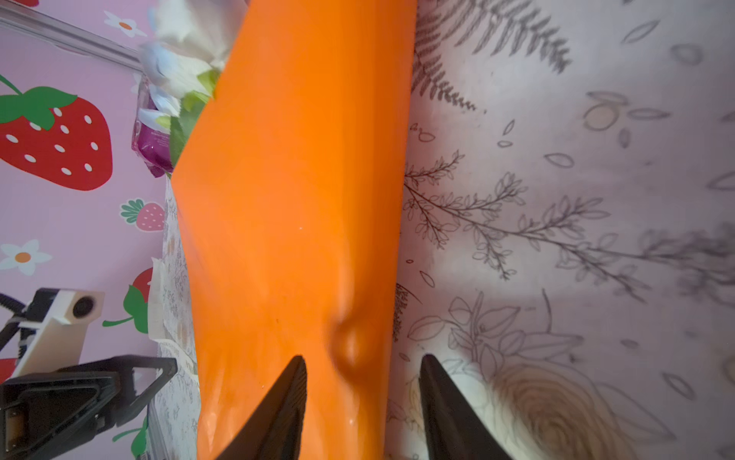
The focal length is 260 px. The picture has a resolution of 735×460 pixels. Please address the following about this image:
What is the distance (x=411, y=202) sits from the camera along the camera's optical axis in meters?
0.121

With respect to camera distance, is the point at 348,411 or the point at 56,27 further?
the point at 56,27

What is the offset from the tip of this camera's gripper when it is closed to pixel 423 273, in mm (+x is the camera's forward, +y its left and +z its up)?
(22, -28, 30)

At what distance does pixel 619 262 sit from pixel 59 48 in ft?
2.850

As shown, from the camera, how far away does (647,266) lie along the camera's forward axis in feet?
0.225

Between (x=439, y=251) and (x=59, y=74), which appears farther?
(x=59, y=74)

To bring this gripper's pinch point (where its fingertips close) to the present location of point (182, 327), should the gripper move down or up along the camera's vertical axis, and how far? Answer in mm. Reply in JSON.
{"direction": "down", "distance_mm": 111}

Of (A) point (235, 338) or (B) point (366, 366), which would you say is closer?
(B) point (366, 366)

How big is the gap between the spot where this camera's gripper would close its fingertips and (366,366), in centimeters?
1.6

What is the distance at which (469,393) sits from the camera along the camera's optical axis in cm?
10.0

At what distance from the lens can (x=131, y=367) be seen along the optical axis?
0.923 ft

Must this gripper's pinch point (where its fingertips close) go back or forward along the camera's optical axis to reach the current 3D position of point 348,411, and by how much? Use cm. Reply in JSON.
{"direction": "forward", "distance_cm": 2.2}

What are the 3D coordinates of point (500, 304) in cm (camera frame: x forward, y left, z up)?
(9.3, -5.0, -2.7)

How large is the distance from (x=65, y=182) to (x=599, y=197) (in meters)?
0.814

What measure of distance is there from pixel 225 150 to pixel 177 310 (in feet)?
1.424

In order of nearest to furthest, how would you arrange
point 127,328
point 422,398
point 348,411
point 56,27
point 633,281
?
point 633,281 → point 422,398 → point 348,411 → point 56,27 → point 127,328

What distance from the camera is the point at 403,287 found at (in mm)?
123

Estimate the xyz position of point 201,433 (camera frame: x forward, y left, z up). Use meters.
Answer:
(0.225, 0.141, -0.171)

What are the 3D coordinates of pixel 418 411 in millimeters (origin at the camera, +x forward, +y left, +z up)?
(115, -25, -78)

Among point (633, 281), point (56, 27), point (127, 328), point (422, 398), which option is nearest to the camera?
point (633, 281)

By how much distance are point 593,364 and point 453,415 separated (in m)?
0.046

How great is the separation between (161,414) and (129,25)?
72.2 cm

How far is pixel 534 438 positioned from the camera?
8.5 cm

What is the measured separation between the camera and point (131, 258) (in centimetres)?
60.2

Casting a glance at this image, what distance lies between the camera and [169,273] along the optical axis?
0.524 metres

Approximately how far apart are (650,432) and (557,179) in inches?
2.65

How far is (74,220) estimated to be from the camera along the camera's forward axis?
0.536 m
